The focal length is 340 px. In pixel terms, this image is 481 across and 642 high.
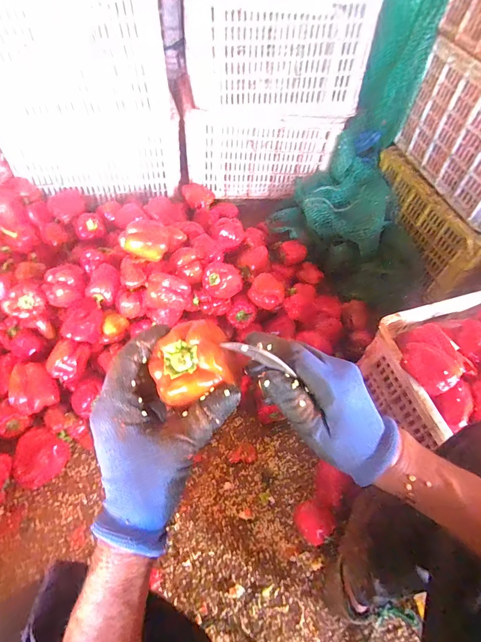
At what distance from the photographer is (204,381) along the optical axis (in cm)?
27.4

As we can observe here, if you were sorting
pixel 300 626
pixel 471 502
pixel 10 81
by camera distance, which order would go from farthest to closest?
pixel 10 81, pixel 300 626, pixel 471 502

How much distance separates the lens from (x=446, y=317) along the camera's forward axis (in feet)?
2.649

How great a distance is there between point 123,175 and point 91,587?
1156mm

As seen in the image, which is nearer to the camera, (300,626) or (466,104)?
(300,626)

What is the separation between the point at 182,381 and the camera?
0.271 metres

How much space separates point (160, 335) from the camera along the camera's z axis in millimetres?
288

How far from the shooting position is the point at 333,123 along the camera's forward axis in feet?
3.720

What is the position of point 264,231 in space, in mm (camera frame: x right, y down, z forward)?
(85, -312, 1181)

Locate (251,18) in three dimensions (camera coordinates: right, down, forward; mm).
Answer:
(30, -800, 897)

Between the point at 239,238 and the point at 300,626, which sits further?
the point at 239,238

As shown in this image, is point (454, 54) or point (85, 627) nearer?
point (85, 627)

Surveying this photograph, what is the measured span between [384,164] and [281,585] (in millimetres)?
1274

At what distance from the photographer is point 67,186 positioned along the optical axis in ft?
3.645

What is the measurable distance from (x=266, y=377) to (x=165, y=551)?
626 millimetres

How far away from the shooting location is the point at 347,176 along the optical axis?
1.193m

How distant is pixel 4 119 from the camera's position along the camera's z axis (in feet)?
3.052

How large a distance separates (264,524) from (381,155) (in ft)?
4.007

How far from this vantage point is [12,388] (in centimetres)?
75.5

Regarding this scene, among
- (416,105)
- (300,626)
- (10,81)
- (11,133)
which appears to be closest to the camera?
(300,626)

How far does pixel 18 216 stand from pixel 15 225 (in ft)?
0.091

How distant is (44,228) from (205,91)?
651 mm

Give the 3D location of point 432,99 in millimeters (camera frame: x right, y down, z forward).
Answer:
(564, -652, 997)
